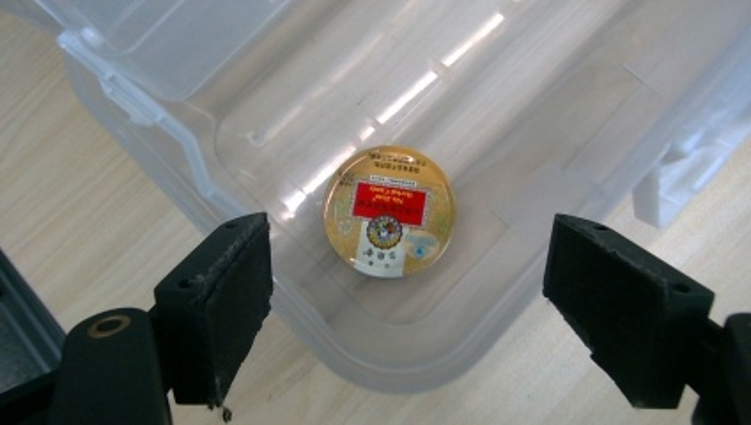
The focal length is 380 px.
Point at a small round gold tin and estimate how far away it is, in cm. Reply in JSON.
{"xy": [390, 211], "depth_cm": 19.9}
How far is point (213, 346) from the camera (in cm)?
6.6
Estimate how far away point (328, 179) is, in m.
0.23
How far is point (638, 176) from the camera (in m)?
0.14
